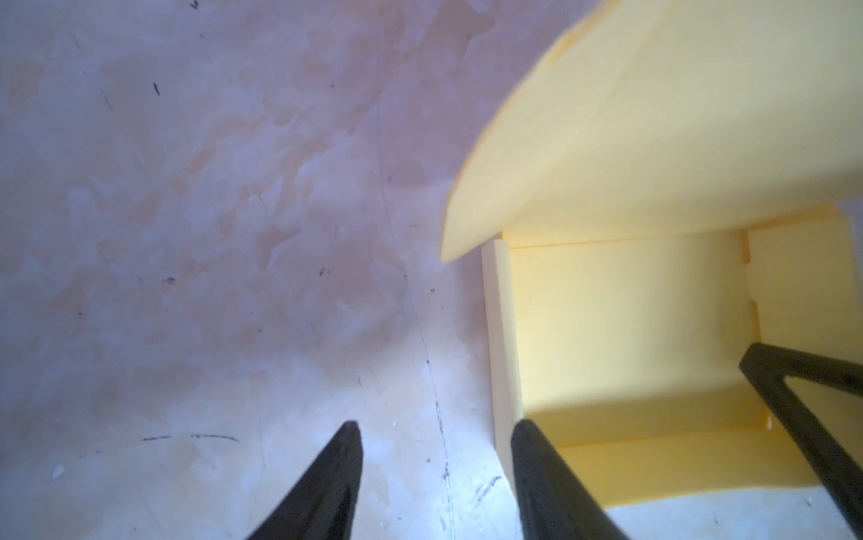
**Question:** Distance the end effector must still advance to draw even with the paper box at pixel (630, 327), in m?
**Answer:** 0.069

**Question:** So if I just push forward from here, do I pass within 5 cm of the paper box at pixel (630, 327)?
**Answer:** No

